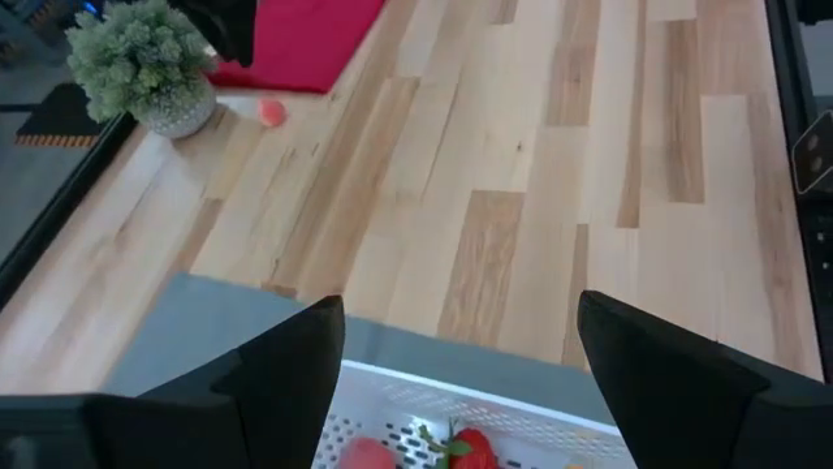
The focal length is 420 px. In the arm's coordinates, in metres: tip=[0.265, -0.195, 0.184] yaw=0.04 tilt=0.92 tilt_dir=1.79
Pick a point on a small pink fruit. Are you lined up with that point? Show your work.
Small pink fruit: at (366, 448)
Spot straight below the gripper: (495, 397)
Error right in the picture ≈ -0.089 m
Error up in the picture ≈ -0.014 m
Picture right, in the arm's axes = (cos(yaw), sin(yaw)) = (cos(0.04), sin(0.04)) = (0.999, 0.040)
Picture up, in the arm's axes = (-sin(yaw), cos(yaw)) = (-0.040, 0.999)
Move = error right * picture right + error up * picture up = -0.089 * (0.999, 0.040) + (-0.014) * (-0.040, 0.999) = (-0.088, -0.018) m
New position = tip + move = (0.265, -0.195) + (-0.088, -0.018) = (0.177, -0.213) m
Distance to move = sqrt((-0.088)^2 + (-0.018)^2) = 0.090 m
Lined up (within 0.02 m)? 0.090 >= 0.02, so no
